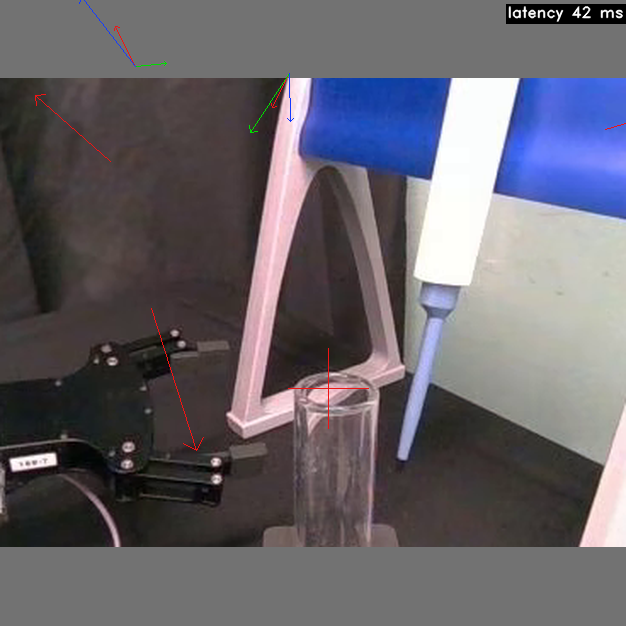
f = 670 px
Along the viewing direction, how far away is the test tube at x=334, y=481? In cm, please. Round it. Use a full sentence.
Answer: The test tube at x=334, y=481 is at a depth of 13 cm.
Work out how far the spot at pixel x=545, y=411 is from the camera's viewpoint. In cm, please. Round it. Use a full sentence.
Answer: The camera is separated from the spot at pixel x=545, y=411 by 86 cm.
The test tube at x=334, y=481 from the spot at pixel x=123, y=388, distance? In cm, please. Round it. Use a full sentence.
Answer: The actual distance between the test tube at x=334, y=481 and the spot at pixel x=123, y=388 is close to 23 cm.
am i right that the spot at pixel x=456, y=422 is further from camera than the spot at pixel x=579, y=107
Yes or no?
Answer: yes
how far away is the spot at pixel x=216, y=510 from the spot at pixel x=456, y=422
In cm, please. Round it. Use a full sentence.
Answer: The actual distance between the spot at pixel x=456, y=422 and the spot at pixel x=216, y=510 is close to 20 cm.
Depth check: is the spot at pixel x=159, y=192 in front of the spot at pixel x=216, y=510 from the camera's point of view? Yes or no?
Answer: no
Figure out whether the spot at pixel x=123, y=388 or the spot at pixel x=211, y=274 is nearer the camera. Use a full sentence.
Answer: Looking at the spot at pixel x=211, y=274 and the spot at pixel x=123, y=388, the camera sits closer to the spot at pixel x=123, y=388.
